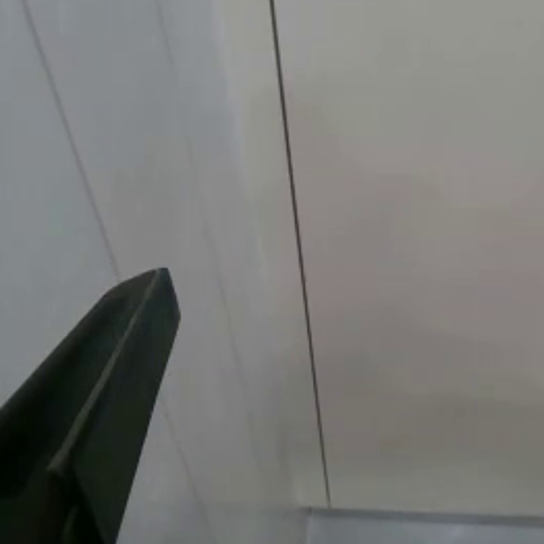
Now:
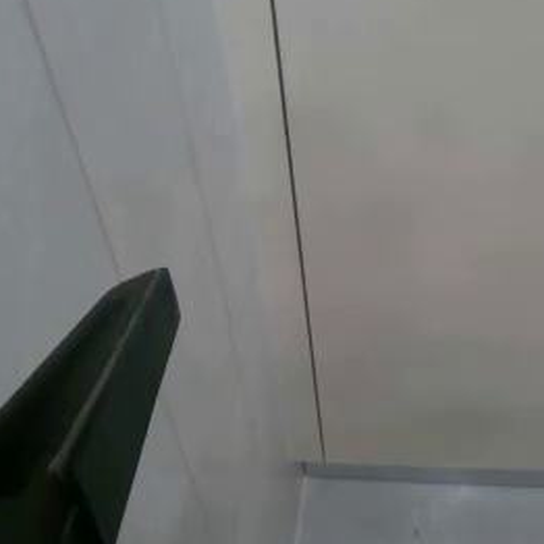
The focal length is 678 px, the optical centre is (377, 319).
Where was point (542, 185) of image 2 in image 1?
[525, 284]
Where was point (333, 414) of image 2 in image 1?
[337, 466]
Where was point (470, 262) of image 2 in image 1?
[461, 345]
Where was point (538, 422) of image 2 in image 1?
[526, 476]
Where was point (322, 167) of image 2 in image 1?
[330, 267]
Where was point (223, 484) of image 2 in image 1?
out of view
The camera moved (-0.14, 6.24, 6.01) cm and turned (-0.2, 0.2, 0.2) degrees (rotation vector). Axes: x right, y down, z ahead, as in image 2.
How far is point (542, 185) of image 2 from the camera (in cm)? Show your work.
In image 1: (525, 284)
Lens distortion: small
Without the rotation = (525, 284) rotated by (0.2, -0.2, -0.2) degrees = (522, 281)
Shift in y = 281 − 185 = 96 px
Pixels from centre = 281 − 319 = -38 px
Depth = (focal length × move down − pixels from centre × move ahead) / shift = (678 × 6.24 − (-38) × 6.01) / 96 = (4230.72 − (-228.38)) / 96 = 4459.1 / 96 = 46.4 cm
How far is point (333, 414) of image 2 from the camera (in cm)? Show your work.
In image 1: (337, 466)
Lens distortion: small
Without the rotation = (337, 466) rotated by (0.2, -0.2, -0.2) degrees = (335, 464)
Shift in y = 464 − 414 = 50 px
Pixels from centre = 464 − 319 = 145 px
Depth = (focal length × move down − pixels from centre × move ahead) / shift = (678 × 6.24 − 145 × 6.01) / 50 = (4230.72 − 871.45) / 50 = 3359.27 / 50 = 67.2 cm
